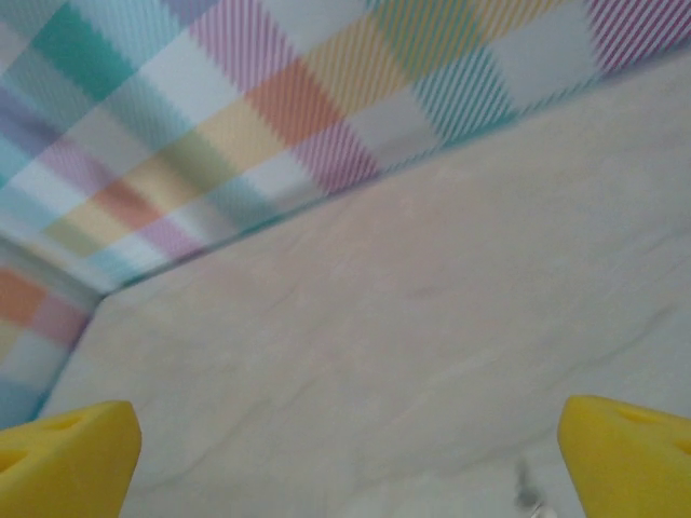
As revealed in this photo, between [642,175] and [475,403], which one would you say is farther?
[642,175]

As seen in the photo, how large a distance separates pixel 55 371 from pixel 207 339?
0.47 meters

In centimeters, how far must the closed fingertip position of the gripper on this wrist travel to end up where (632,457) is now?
5.3

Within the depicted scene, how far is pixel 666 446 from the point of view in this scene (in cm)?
6.8

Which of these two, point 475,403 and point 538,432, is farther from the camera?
point 475,403

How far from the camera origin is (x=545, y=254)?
0.34m

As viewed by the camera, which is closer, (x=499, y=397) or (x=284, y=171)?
(x=499, y=397)

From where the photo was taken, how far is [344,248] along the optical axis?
0.49 meters

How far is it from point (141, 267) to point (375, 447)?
643mm

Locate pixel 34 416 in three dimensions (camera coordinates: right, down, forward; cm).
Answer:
(-55.3, 28.1, 75.9)

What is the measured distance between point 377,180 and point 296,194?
133 millimetres

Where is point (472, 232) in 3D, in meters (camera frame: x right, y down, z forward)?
(0.124, -0.026, 0.397)

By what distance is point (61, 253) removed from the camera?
807mm

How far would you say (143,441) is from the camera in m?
0.50

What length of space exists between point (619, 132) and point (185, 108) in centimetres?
47.2

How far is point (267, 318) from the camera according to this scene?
19.62 inches

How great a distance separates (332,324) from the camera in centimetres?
43.2

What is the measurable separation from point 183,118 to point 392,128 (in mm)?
266

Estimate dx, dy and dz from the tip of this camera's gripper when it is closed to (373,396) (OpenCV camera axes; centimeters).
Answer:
(2.6, 7.9, 26.2)

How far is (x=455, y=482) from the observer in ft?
0.91

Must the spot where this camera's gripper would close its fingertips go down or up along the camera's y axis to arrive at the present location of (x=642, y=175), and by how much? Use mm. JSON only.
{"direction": "up", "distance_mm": 102}

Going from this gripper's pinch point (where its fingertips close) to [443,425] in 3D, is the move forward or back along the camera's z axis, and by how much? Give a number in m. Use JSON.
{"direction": "forward", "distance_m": 0.213}

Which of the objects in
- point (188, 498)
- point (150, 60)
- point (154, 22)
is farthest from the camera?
point (150, 60)

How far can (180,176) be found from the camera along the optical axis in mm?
617

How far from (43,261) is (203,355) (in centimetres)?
51.7

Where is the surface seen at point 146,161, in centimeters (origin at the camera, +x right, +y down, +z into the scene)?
(-27.6, -14.1, 60.1)

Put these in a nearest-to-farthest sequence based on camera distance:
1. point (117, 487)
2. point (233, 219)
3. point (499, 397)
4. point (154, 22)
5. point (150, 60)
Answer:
point (117, 487) < point (499, 397) < point (154, 22) < point (150, 60) < point (233, 219)
